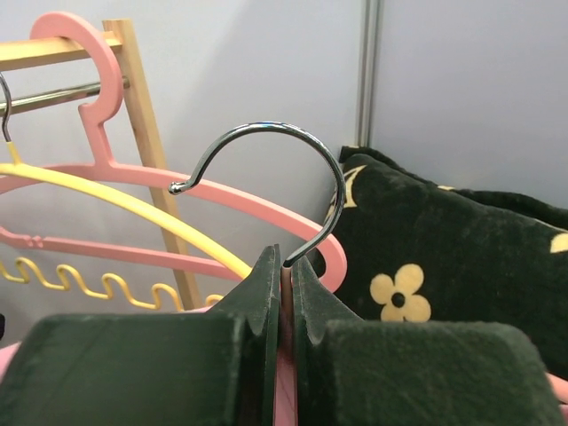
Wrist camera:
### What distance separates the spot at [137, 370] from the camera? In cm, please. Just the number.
3.1

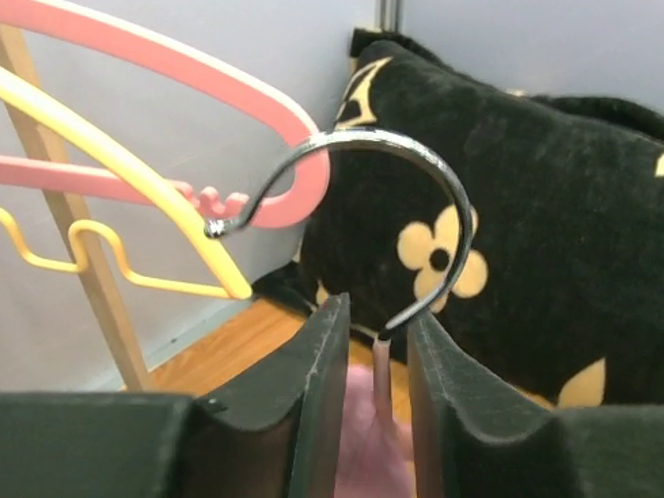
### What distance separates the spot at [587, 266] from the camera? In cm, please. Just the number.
45.9

